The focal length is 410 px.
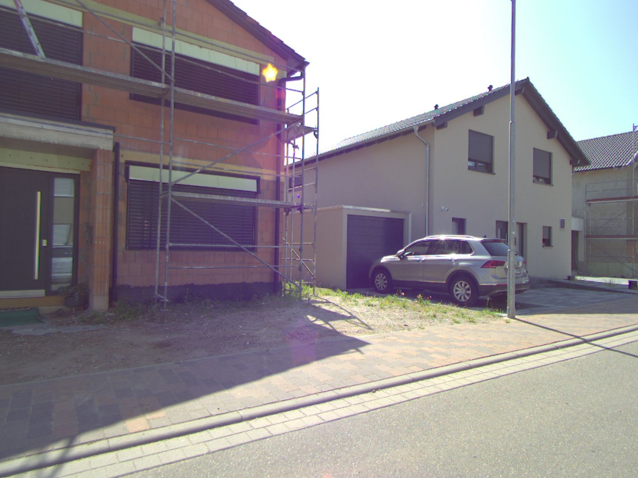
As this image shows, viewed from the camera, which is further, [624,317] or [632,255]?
[632,255]

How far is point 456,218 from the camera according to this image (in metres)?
14.7

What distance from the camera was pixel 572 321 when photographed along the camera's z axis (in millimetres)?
7590

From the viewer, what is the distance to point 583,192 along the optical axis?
973 inches

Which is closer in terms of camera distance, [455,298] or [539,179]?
[455,298]

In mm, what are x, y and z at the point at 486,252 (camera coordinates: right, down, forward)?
(4133, 301, 9558)

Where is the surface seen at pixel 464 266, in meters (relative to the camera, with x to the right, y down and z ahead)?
(3.70, 0.64, 9.71)

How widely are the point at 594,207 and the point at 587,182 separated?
1502 millimetres

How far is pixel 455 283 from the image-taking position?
990 centimetres

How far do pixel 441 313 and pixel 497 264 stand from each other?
2.57 metres

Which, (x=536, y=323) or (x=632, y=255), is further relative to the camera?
(x=632, y=255)

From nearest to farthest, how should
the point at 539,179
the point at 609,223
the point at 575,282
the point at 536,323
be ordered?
1. the point at 536,323
2. the point at 575,282
3. the point at 539,179
4. the point at 609,223

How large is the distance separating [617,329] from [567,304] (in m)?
2.60

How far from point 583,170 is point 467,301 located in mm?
20389

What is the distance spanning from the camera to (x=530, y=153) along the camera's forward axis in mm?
17312

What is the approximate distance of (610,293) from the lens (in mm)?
11911

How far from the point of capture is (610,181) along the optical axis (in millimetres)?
23664

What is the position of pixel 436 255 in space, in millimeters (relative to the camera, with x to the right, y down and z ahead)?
(3146, 395, 10139)

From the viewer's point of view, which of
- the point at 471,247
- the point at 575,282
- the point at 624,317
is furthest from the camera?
the point at 575,282

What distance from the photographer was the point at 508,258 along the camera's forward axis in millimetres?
8211

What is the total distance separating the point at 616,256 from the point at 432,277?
1951 centimetres

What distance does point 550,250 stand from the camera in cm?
1808

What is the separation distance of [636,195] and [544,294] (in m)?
15.4
